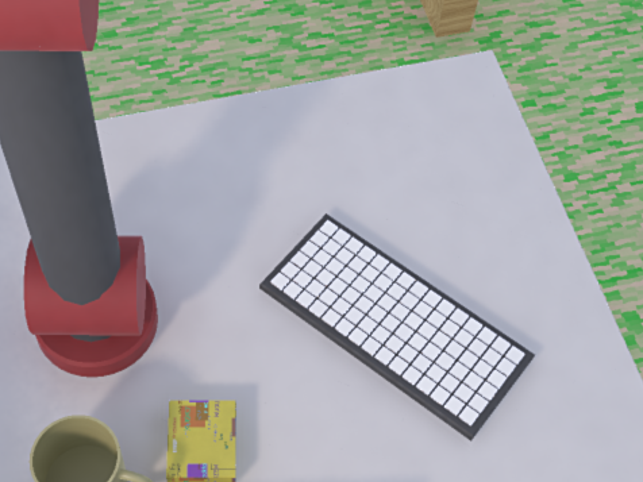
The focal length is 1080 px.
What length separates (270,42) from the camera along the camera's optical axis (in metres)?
2.522

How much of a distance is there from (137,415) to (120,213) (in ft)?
0.880

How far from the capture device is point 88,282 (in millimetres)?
1080

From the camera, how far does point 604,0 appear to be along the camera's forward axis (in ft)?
8.703

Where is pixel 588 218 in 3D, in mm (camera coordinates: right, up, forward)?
(565, 49, 2320)

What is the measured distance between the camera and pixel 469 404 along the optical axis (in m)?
1.203

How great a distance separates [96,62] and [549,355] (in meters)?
1.532

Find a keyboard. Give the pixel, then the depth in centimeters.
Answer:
(399, 326), 125.1 centimeters

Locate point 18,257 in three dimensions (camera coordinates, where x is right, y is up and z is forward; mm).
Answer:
(-366, -20, 1281)

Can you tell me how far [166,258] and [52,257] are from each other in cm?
27.1

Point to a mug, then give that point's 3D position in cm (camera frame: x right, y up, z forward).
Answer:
(83, 470), at (-25.7, -24.8, 114.6)

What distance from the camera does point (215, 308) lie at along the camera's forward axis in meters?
1.262

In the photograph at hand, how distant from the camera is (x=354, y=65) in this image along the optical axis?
2501 millimetres

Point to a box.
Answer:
(201, 442)

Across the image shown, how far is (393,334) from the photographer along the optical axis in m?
1.245

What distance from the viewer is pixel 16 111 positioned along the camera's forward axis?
833 millimetres
